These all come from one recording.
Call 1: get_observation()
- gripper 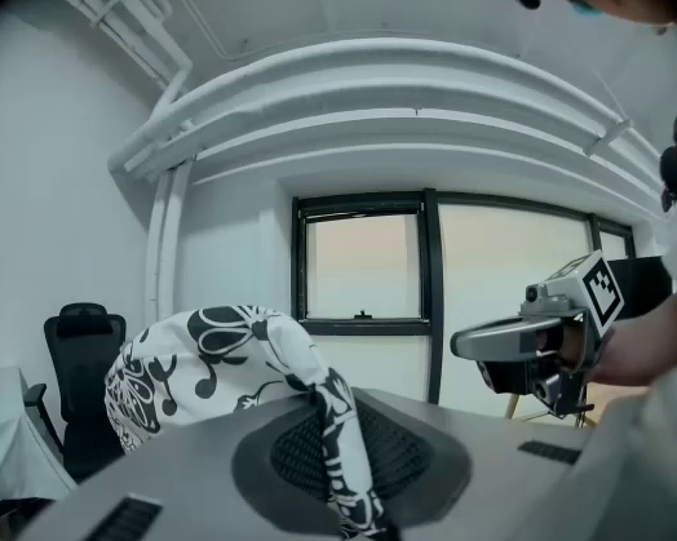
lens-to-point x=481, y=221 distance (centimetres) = 118.8
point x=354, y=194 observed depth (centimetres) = 131.4
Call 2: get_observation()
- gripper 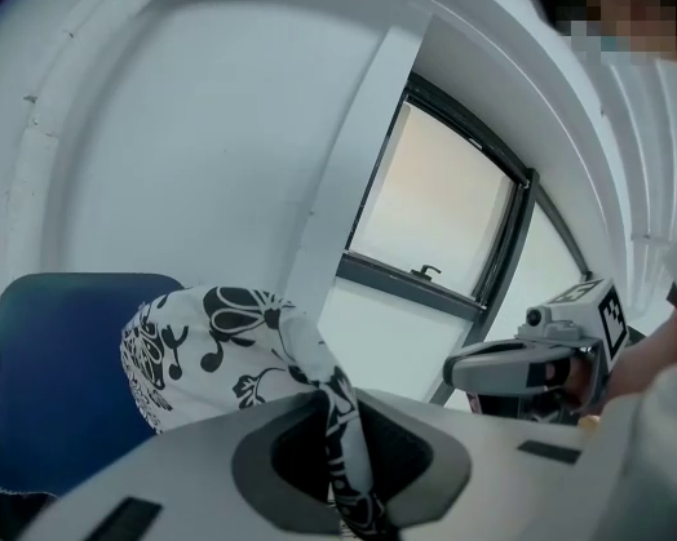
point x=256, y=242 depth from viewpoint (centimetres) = 40.2
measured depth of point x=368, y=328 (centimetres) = 85.0
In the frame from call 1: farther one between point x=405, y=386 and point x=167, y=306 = point x=405, y=386
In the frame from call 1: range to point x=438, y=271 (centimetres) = 112.7
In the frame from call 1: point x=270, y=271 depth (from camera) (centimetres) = 104.5
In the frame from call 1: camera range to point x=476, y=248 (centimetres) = 117.3
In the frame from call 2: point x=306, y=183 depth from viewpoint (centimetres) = 40.0
